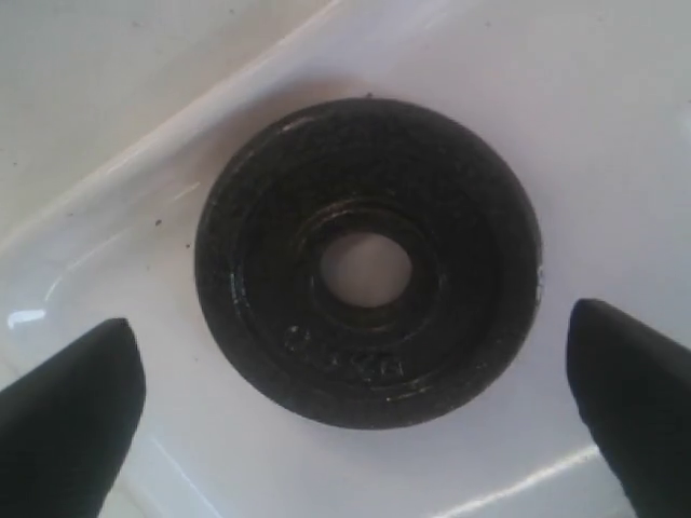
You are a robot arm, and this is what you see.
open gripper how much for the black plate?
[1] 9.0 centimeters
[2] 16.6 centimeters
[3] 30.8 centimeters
[1] 9.0 centimeters
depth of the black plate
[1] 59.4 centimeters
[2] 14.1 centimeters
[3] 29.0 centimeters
[2] 14.1 centimeters
